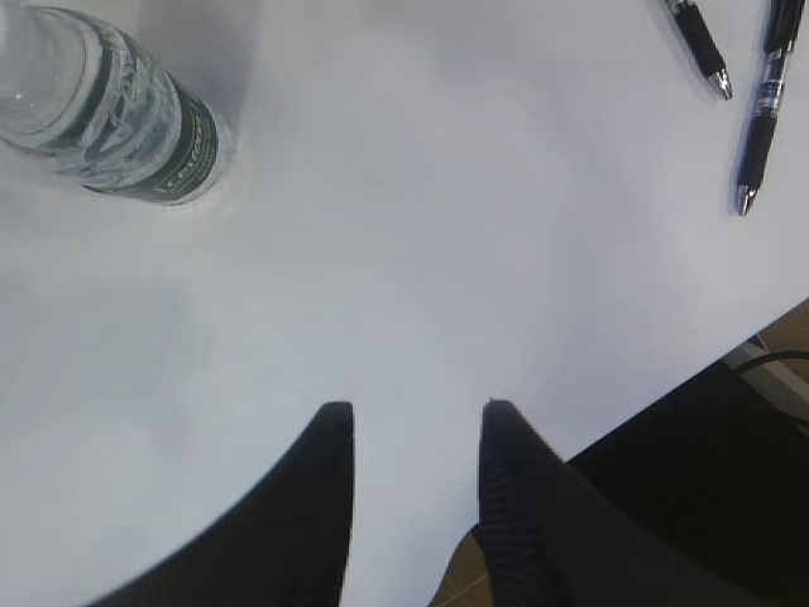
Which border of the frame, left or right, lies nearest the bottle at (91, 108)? left
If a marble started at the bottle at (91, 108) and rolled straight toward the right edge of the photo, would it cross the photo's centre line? yes
